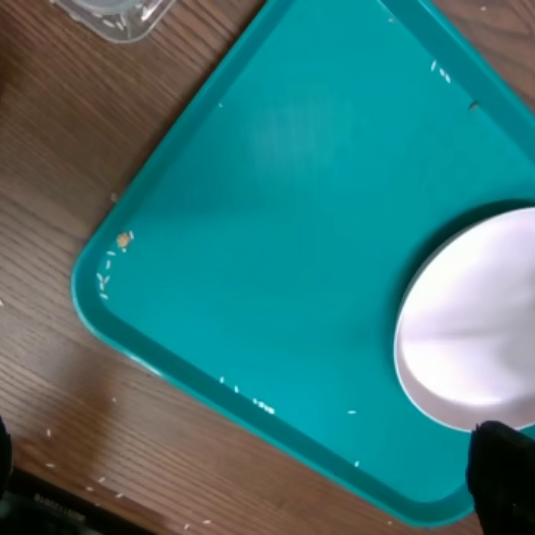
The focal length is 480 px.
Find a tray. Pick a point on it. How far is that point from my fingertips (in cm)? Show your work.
Where the fingertips would meet: at (236, 440), depth ≈ 9.5 cm
Tray: at (352, 141), depth ≈ 32.5 cm
Forward = object depth - fingertip depth = 32.5 - 9.5 = 23.0 cm
Right of the fingertips ≈ 7.6 cm
Down from the fingertips ≈ -11.9 cm
Distance = √(forward² + right² + down²) = √(23.0² + 7.6² + (-11.9)²) = 27.0 cm
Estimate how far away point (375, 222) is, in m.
0.347
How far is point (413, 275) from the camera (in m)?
0.365
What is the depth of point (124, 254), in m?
0.333
